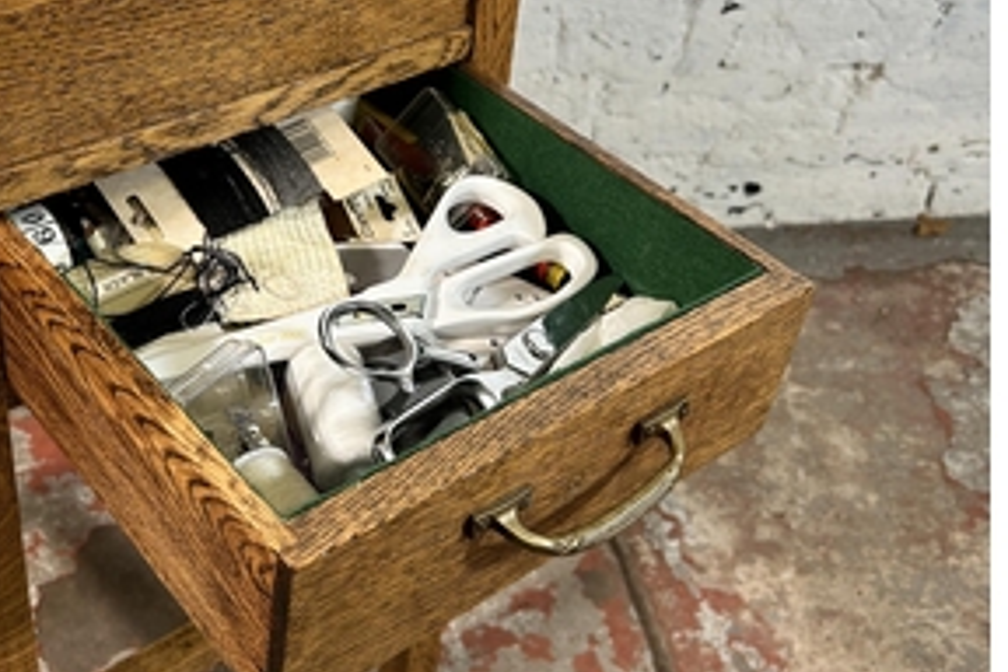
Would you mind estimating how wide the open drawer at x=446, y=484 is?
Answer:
Around 10.5 inches
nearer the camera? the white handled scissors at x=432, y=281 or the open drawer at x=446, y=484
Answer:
The open drawer
